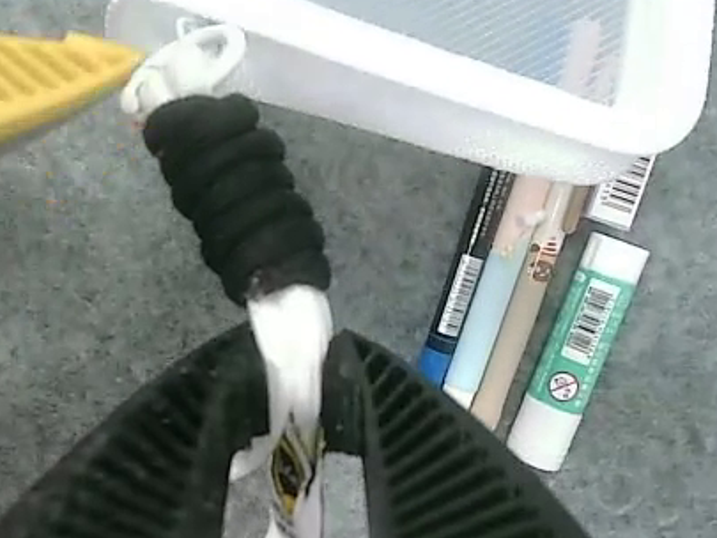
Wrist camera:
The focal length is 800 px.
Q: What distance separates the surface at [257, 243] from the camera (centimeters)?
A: 13.0
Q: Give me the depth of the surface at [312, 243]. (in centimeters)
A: 13.5
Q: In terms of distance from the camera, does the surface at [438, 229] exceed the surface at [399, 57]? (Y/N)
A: Y
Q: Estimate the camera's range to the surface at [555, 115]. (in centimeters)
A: 16.8
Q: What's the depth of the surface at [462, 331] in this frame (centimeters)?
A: 26.6
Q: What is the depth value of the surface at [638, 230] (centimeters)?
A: 27.0
